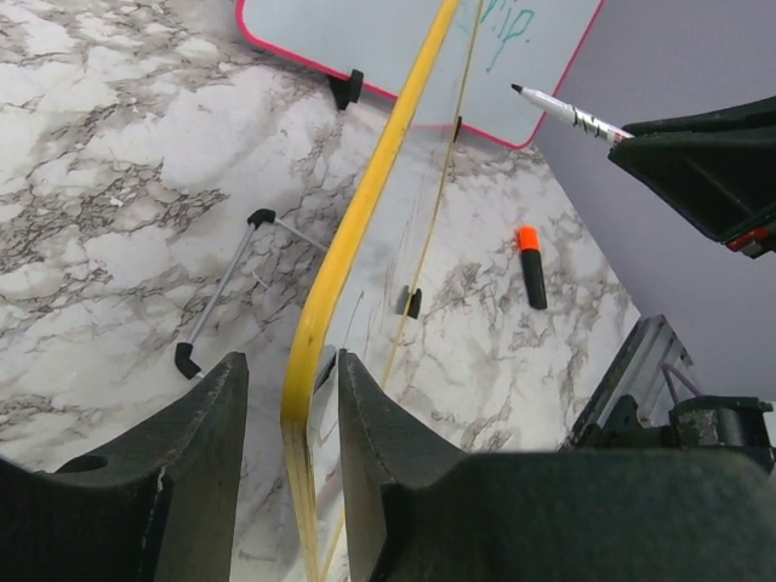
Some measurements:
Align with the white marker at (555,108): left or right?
The white marker at (555,108)? right.
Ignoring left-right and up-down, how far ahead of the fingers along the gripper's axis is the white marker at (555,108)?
About 201 mm, forward only.
